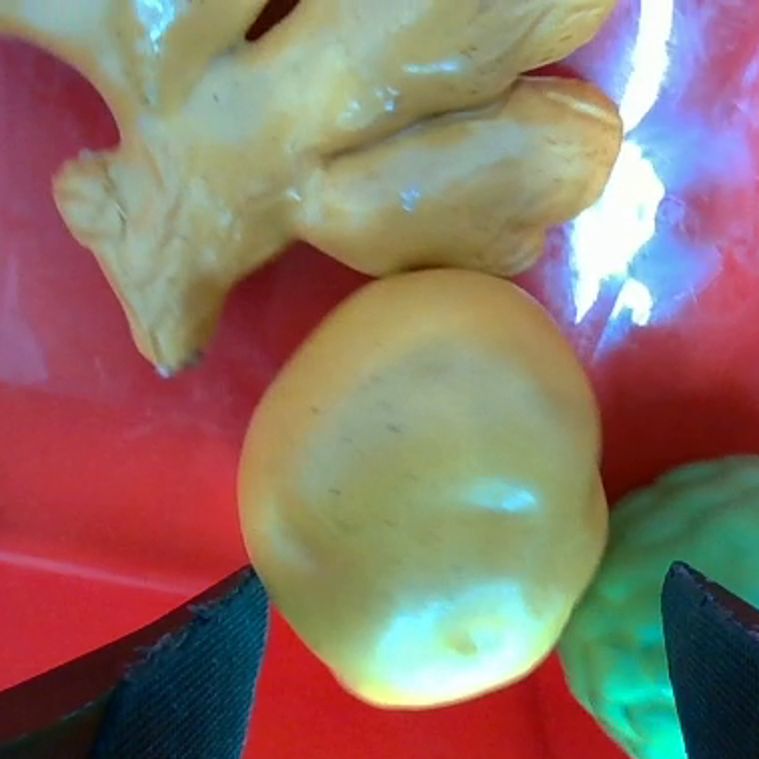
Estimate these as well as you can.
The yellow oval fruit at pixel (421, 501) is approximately 5.7 cm in width.
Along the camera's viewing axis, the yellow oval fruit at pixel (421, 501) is 11.6 cm out.
